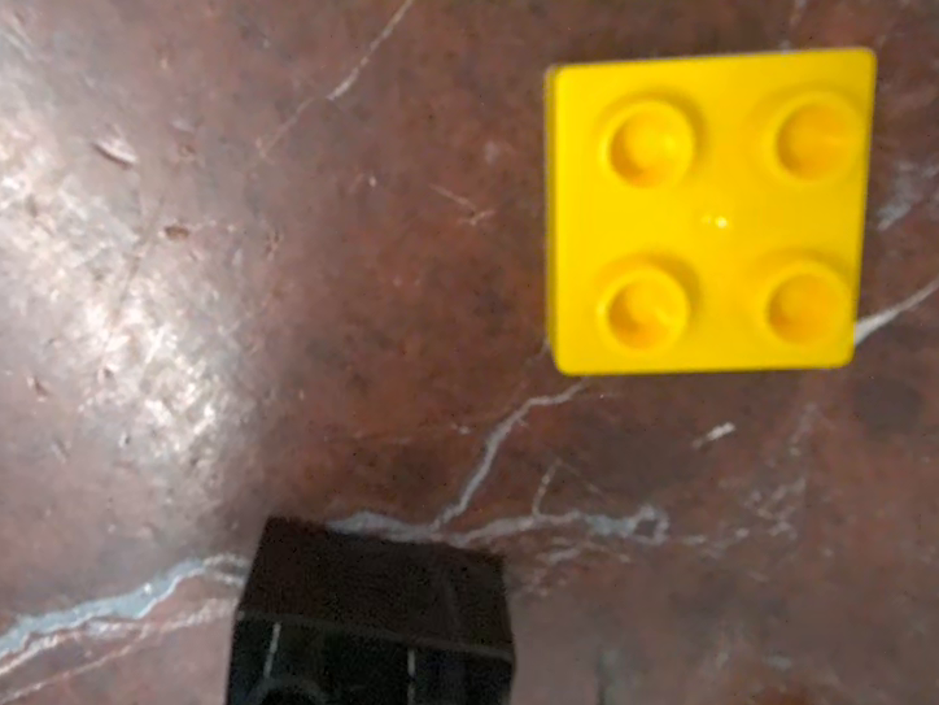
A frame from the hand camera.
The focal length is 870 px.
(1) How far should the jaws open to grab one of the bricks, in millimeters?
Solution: 33 millimeters
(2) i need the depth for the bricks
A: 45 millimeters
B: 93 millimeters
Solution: B
